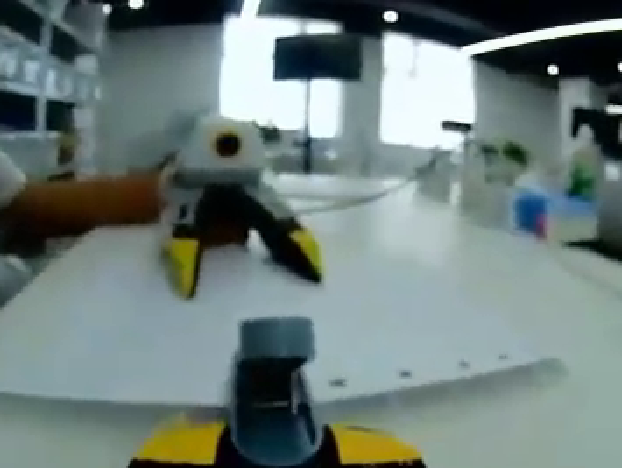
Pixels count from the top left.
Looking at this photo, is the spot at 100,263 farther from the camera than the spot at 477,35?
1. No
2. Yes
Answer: 1
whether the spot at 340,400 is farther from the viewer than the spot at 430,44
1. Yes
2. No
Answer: 2
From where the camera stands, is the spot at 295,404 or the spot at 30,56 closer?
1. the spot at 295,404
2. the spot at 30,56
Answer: 1
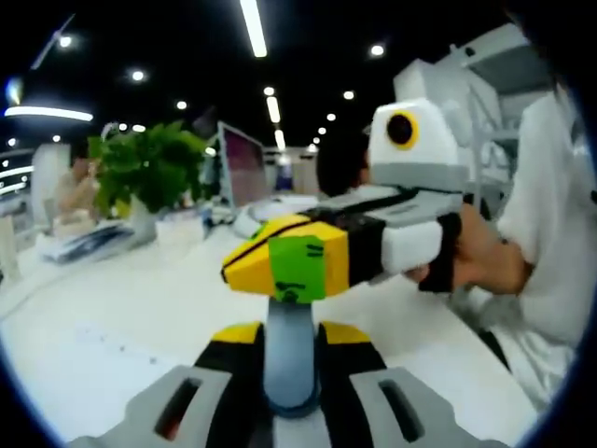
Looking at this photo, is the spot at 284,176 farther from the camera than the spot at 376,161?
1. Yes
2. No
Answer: 1
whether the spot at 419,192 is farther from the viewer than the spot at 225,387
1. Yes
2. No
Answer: 1
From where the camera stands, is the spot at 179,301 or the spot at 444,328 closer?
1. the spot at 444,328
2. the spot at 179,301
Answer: 1
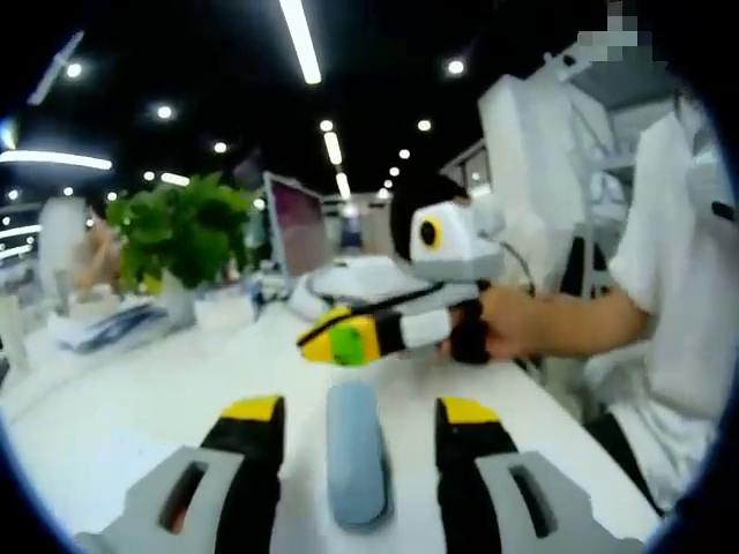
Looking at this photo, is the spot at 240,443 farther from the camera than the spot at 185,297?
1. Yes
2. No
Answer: 2
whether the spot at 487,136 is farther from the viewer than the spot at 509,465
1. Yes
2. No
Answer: 1
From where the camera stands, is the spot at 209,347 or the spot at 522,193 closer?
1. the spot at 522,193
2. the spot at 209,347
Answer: 2
